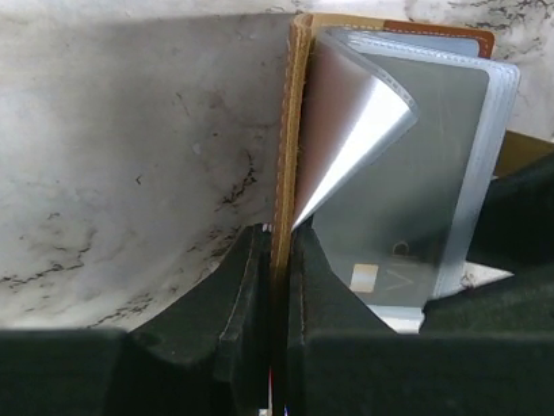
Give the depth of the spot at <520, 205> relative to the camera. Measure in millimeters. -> Roughly 181 mm from the viewpoint.
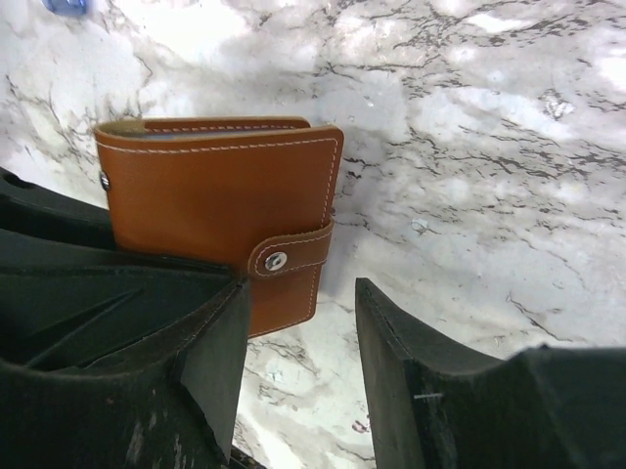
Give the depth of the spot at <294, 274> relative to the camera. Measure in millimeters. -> Roughly 168 mm from the viewpoint.
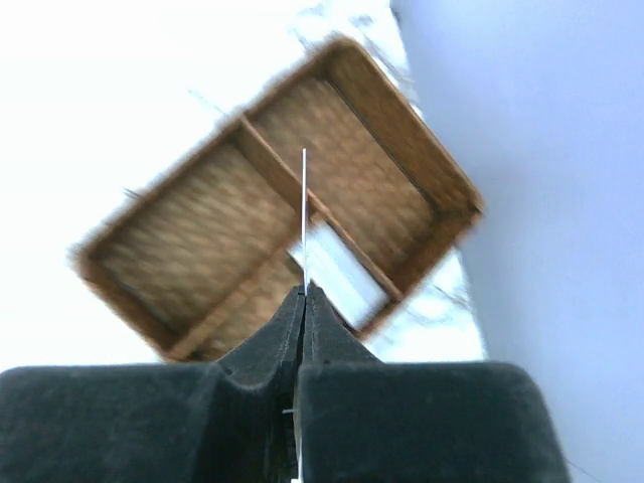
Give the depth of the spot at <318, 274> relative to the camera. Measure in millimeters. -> Roughly 312 mm from the viewpoint.
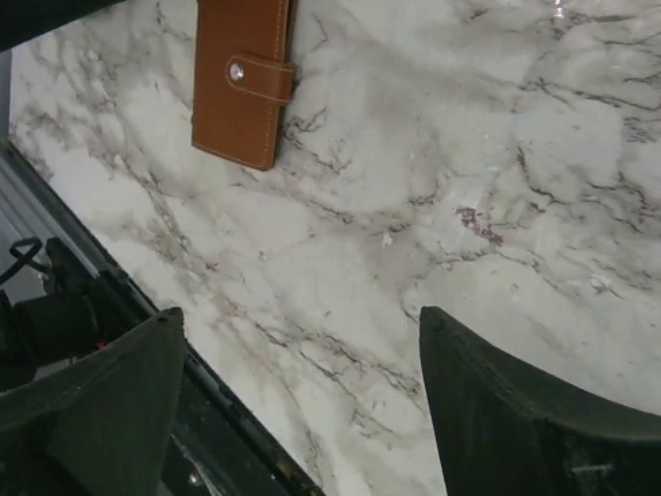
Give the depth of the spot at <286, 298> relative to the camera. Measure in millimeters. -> Roughly 329 mm from the viewpoint.
